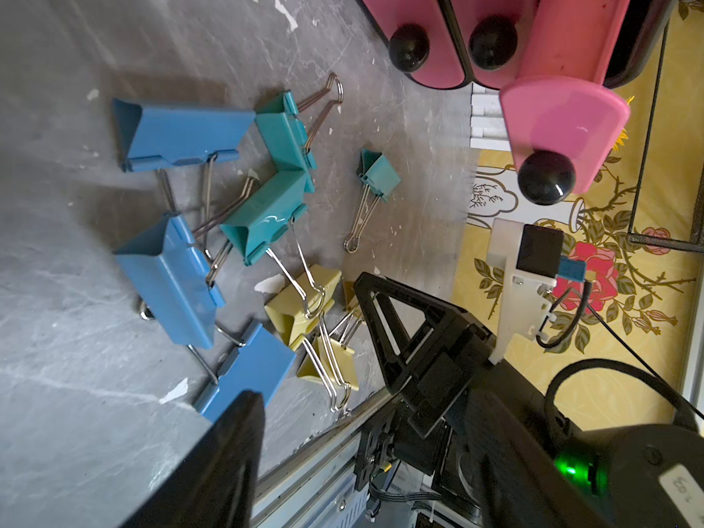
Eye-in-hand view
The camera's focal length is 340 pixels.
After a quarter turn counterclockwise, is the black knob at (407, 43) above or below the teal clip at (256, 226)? Above.
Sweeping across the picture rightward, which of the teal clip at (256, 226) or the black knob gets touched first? The teal clip.
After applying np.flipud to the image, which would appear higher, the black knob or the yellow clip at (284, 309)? The yellow clip.
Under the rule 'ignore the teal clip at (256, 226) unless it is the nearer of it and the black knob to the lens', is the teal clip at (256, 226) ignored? No.
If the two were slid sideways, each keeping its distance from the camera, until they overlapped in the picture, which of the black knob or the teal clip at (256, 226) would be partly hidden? The black knob.
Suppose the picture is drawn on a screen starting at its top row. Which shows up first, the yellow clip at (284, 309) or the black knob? The black knob.
